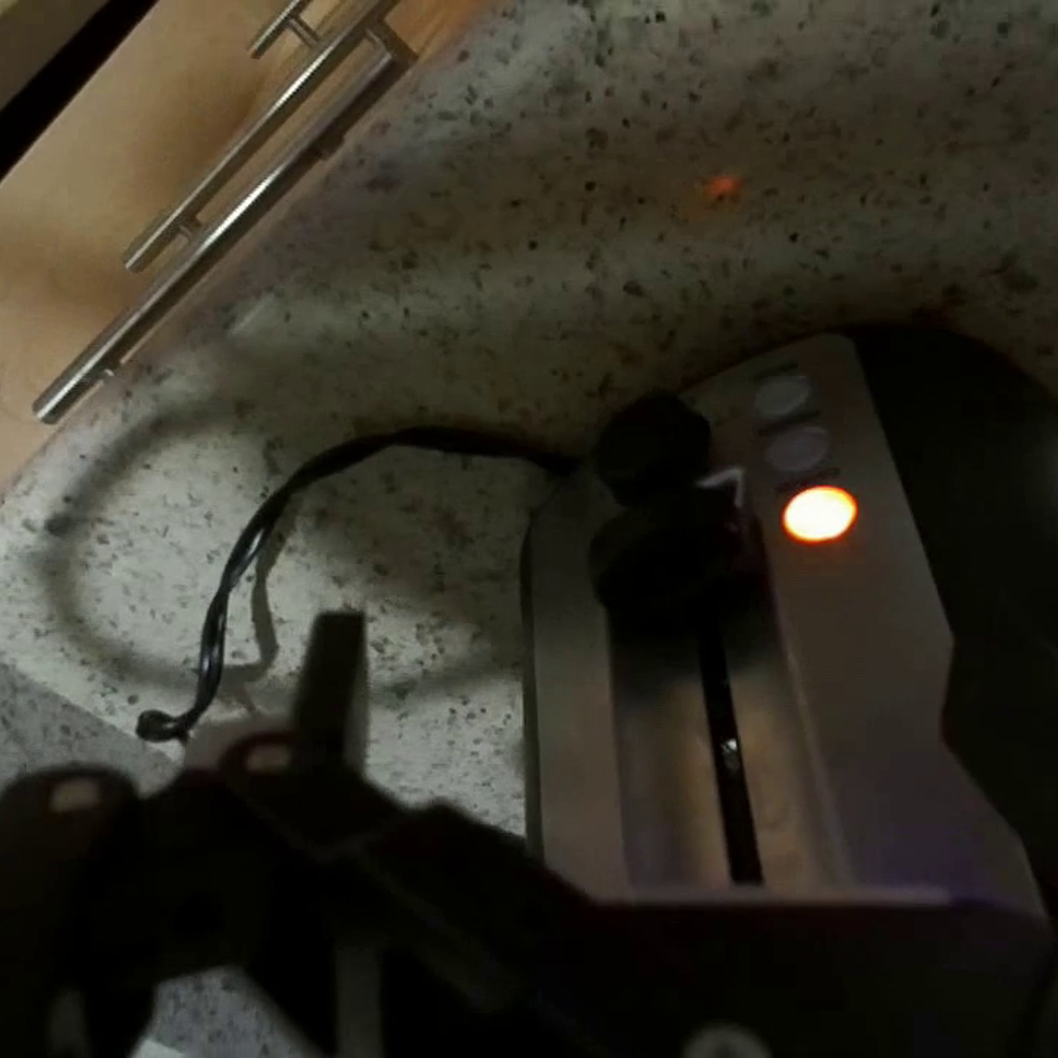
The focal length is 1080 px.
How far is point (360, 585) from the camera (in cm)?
35.9
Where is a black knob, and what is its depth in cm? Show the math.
Pixel: (656, 438)
Edge pixels: (604, 481), (702, 416)
Apparent span = sqrt((702 - 604)^2 + (481 - 416)^2) = 118 px
True span: about 2.8 cm
Distance = focal length * true span / apparent span = 1080 * 2.8 / 118 = 25.6 cm
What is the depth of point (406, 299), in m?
0.287
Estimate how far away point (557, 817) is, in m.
0.230
